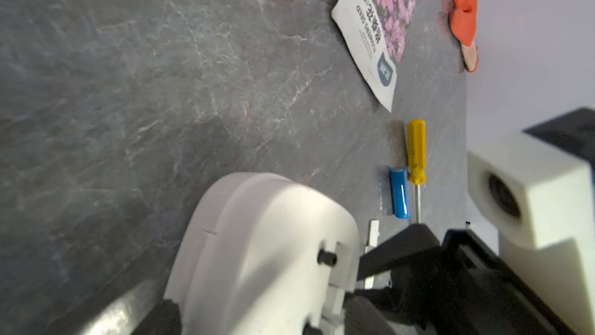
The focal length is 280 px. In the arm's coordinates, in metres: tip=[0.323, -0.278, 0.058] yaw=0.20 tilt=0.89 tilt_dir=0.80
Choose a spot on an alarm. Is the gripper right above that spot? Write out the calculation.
Alarm: at (258, 245)
Where the gripper would land: (256, 312)
Offset right in the image ~ 0.001 m
Offset up in the image ~ 0.020 m
Image right, in the arm's axes = (cos(yaw), sin(yaw)) = (cos(0.20), sin(0.20)) = (0.980, 0.199)
Image up, in the arm's axes = (-sin(yaw), cos(yaw)) = (-0.199, 0.980)
Move = offset right * image right + offset up * image up = 0.001 * (0.980, 0.199) + 0.020 * (-0.199, 0.980) = (-0.003, 0.020) m
Target = tip + move = (0.323, -0.278) + (-0.003, 0.020) = (0.320, -0.258) m
Distance to move = sqrt((-0.003)**2 + 0.020**2) = 0.02022 m
Lined up (within 0.02 m)? 0.02022 >= 0.02, so no
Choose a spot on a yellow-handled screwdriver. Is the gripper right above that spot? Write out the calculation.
Yellow-handled screwdriver: at (415, 150)
Where the gripper would land: (256, 312)
Offset right in the image ~ 0.259 m
Offset up in the image ~ 0.051 m
Image right, in the arm's axes = (cos(yaw), sin(yaw)) = (cos(0.20), sin(0.20)) = (0.980, 0.199)
Image up, in the arm's axes = (-sin(yaw), cos(yaw)) = (-0.199, 0.980)
Move = offset right * image right + offset up * image up = 0.259 * (0.980, 0.199) + 0.051 * (-0.199, 0.980) = (0.244, 0.102) m
Target = tip + move = (0.323, -0.278) + (0.244, 0.102) = (0.567, -0.176) m
Distance to move = sqrt(0.244**2 + 0.102**2) = 0.264 m
Lined up (within 0.02 m)? 0.264 >= 0.02, so no
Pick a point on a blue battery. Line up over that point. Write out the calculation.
Blue battery: at (398, 191)
Where the gripper would land: (256, 312)
Offset right in the image ~ 0.223 m
Offset up in the image ~ 0.013 m
Image right, in the arm's axes = (cos(yaw), sin(yaw)) = (cos(0.20), sin(0.20)) = (0.980, 0.199)
Image up, in the arm's axes = (-sin(yaw), cos(yaw)) = (-0.199, 0.980)
Move = offset right * image right + offset up * image up = 0.223 * (0.980, 0.199) + 0.013 * (-0.199, 0.980) = (0.216, 0.057) m
Target = tip + move = (0.323, -0.278) + (0.216, 0.057) = (0.539, -0.221) m
Distance to move = sqrt(0.216**2 + 0.057**2) = 0.223 m
Lined up already (within 0.02 m)? 0.223 >= 0.02, so no
